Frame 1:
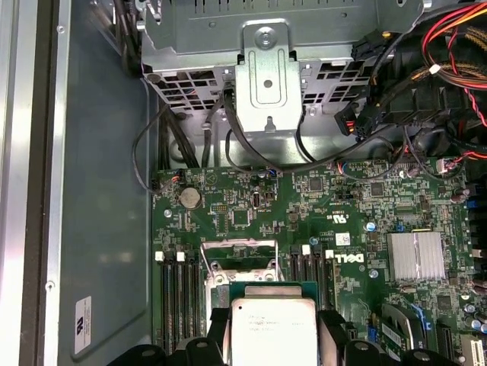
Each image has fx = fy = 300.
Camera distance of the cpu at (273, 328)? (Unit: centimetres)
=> 14.8
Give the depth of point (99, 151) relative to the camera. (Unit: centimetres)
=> 20.8
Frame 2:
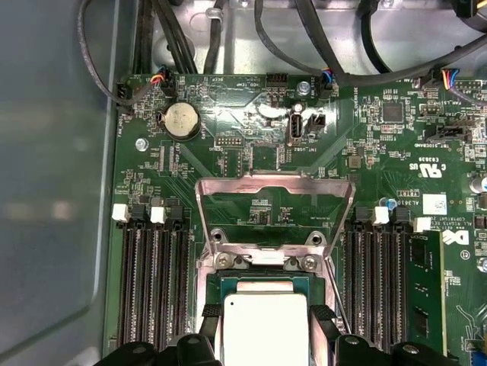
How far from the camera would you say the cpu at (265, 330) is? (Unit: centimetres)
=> 14.3
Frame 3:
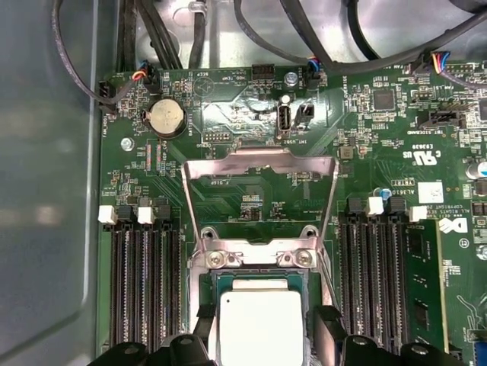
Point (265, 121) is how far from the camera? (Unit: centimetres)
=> 17.1
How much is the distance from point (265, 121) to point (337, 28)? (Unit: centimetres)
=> 8.0
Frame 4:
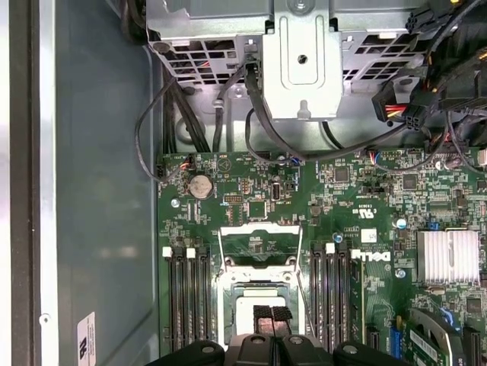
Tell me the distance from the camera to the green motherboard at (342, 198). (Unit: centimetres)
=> 26.1
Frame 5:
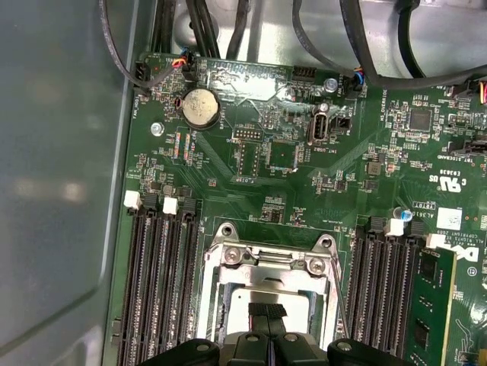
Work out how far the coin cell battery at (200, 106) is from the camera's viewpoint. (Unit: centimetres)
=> 16.5
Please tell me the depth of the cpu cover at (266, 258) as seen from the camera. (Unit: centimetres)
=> 16.4
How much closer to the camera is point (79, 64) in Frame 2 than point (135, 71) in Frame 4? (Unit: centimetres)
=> 8.5
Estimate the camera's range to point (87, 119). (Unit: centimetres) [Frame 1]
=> 19.1
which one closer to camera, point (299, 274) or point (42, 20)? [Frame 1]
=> point (42, 20)
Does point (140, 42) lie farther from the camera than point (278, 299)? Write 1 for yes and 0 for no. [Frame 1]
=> 1
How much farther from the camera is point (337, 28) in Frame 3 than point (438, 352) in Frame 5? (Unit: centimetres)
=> 5.1
